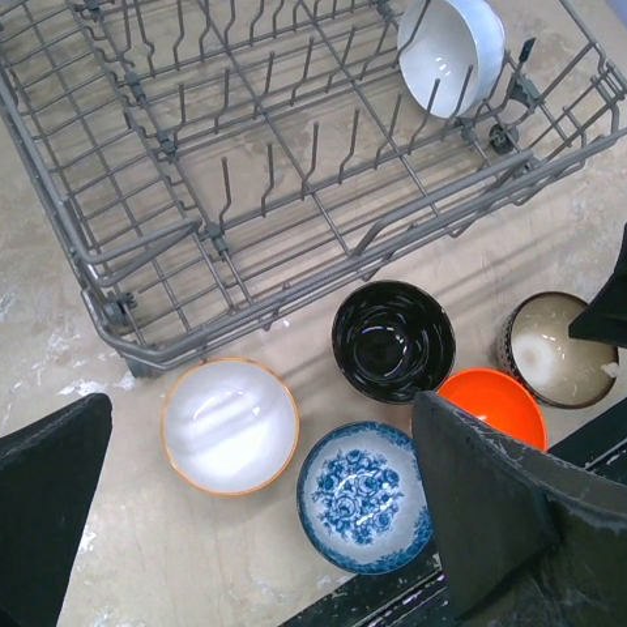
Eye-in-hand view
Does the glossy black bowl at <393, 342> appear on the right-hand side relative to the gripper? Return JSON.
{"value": true}

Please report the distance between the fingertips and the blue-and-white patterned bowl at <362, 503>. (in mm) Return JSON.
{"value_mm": 346}

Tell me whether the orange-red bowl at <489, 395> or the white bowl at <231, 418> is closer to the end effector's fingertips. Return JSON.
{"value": "white bowl"}

